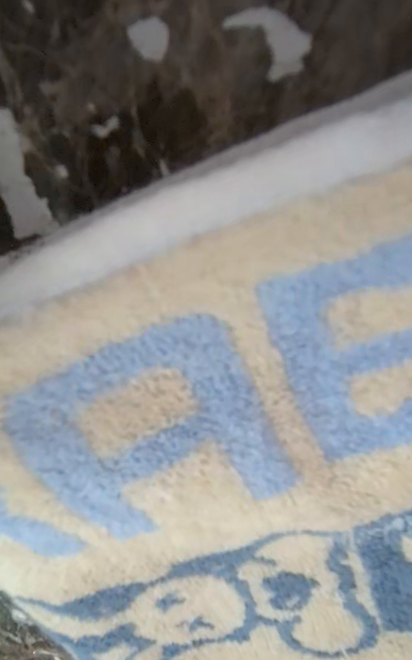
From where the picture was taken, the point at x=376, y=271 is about 7.9 cm away.
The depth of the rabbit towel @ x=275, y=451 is 9.0 cm.
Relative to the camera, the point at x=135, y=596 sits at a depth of 10.9 cm.
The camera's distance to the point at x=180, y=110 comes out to 8.6 cm.
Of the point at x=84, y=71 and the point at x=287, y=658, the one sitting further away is the point at x=287, y=658.
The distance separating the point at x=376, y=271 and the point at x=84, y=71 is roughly 5.8 cm.
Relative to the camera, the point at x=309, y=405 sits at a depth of 8.6 cm.
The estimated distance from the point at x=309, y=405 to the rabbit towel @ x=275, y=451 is 1.2 cm.
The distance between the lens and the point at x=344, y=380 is 8.4 cm.
